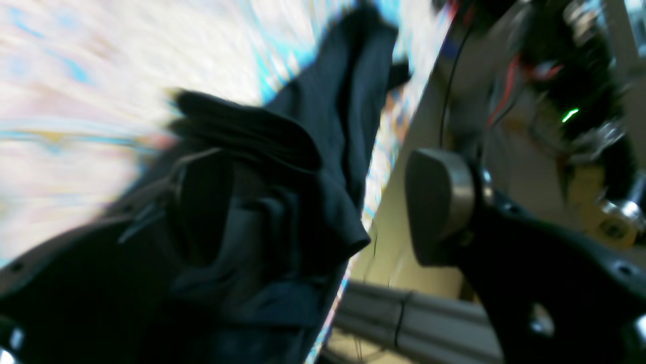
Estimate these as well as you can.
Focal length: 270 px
I need to know which of the spot at (243,264) and the spot at (498,141) is farther from the camera.
The spot at (498,141).
I need to know which of the spot at (315,103) and the spot at (532,168) is farther from the camera.
The spot at (532,168).
I need to know which of the spot at (536,176) and the spot at (121,175) is farther from the camera.
The spot at (536,176).
Need depth of the spot at (451,91) from the camera. Measure in feet.
Around 6 ft.
So how far is the spot at (243,264) from the spot at (536,176) in feet?
Around 7 ft.
